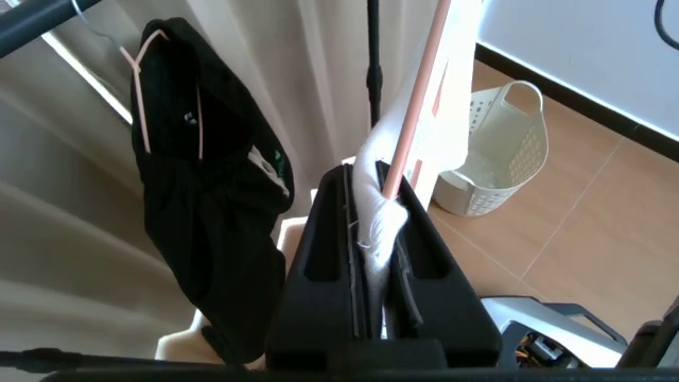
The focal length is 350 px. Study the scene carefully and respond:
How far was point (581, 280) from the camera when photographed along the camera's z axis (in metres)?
1.216

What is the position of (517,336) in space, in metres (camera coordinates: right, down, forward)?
(0.518, 0.424, 0.983)

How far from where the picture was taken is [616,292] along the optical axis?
1182mm

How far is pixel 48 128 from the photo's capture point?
0.524m

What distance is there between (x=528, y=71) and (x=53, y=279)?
180.6 centimetres

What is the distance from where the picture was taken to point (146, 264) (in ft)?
2.856

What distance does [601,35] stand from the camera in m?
1.229

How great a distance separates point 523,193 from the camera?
4.582ft

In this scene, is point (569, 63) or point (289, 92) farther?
point (569, 63)

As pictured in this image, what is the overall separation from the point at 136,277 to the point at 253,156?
61.2cm

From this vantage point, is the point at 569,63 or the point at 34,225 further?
the point at 569,63

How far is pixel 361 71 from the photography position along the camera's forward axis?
1.083 metres

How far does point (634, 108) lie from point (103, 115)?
68.47 inches

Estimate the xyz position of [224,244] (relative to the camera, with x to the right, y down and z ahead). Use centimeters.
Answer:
(-13.3, 6.3, 40.1)

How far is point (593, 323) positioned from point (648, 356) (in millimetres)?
757

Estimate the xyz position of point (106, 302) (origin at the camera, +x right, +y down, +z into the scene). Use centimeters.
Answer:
(-57.2, 27.9, 83.9)

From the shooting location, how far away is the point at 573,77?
1.418 metres

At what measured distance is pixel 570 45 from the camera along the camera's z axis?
4.364 feet

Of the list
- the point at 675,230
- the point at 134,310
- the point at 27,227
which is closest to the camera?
the point at 27,227

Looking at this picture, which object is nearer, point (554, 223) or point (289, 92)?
point (289, 92)

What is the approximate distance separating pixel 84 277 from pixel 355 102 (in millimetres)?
903

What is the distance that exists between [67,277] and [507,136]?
1.413m

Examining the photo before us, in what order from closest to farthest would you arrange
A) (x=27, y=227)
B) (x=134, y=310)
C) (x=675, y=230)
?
(x=27, y=227) < (x=134, y=310) < (x=675, y=230)
